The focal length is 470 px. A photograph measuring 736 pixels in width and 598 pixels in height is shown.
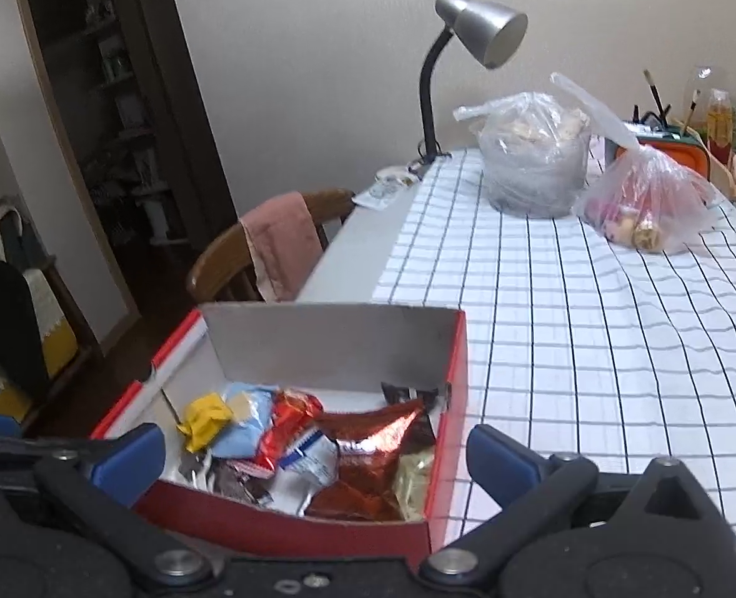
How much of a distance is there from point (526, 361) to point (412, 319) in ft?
0.516

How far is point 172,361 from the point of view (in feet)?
1.392

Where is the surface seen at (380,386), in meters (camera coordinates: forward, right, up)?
(0.473, 0.013, -0.089)

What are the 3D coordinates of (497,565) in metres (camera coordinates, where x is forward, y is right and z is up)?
(0.057, 0.019, -0.037)

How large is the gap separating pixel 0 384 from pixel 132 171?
7.609 feet

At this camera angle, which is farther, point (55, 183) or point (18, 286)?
point (55, 183)

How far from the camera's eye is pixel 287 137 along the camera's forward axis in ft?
3.975

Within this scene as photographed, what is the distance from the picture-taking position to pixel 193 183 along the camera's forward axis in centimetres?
268.3

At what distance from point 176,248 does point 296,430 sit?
289.4cm

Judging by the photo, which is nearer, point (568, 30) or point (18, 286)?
point (568, 30)

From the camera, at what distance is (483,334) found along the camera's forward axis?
21.13 inches

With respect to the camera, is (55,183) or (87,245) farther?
(87,245)

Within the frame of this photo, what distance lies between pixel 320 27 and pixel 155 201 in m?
2.446

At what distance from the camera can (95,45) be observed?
262.2 centimetres

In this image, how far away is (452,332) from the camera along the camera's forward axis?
1.356 feet

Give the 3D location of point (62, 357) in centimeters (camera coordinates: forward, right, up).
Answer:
(160.5, -125.2, -23.3)

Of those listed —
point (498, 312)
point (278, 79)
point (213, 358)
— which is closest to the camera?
point (213, 358)

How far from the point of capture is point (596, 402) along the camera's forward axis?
417mm

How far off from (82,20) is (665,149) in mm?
3532

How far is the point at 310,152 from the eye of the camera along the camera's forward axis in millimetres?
1222

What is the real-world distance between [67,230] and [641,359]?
2142 millimetres

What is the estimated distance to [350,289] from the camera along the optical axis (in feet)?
2.196

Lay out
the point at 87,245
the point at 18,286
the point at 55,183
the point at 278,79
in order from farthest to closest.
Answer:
the point at 87,245 → the point at 55,183 → the point at 18,286 → the point at 278,79
